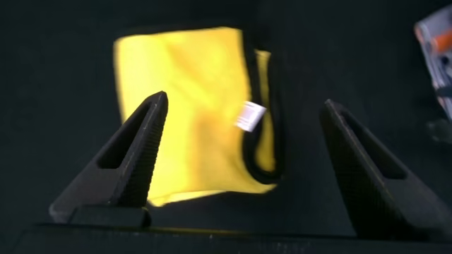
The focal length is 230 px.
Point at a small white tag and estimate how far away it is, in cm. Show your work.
Position in the image: (253, 111)
Endpoints: (244, 130), (256, 103)
Span in pixels = √((256 − 244)² + (130 − 103)²) = 30 px
Real span ≈ 2.5 cm
Depth = focal length × real span / span in pixels = 230 × 2.5 / 30 = 19.2 cm
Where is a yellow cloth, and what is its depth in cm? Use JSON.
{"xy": [187, 63], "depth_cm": 20.6}
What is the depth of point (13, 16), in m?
0.222
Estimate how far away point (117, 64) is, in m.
0.231
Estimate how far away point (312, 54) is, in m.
0.254
